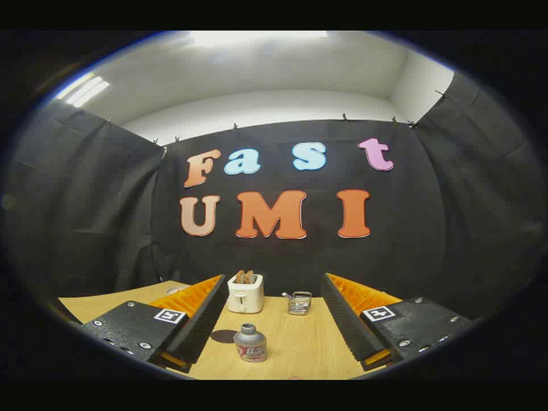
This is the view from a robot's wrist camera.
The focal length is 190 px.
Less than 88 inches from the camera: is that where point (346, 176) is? yes
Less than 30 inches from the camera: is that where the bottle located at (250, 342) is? yes
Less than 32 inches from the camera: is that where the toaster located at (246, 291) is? yes
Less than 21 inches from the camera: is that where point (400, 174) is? no
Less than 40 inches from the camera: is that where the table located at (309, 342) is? yes
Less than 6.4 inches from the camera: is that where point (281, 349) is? no
